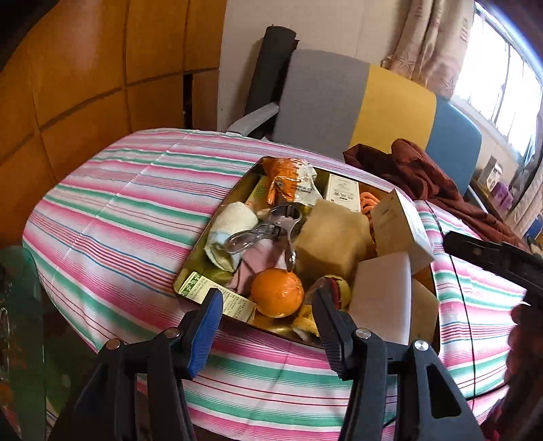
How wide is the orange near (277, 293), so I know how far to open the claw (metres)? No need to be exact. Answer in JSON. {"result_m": 0.04}
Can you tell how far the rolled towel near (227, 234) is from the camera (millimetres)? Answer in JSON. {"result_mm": 206}
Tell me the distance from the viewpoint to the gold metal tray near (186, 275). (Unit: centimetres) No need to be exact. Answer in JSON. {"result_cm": 18}
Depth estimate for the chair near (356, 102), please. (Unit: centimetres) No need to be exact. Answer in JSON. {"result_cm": 74}
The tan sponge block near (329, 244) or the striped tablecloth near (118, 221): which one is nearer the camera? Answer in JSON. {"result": "tan sponge block"}
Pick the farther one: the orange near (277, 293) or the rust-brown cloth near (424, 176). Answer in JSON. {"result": "rust-brown cloth"}
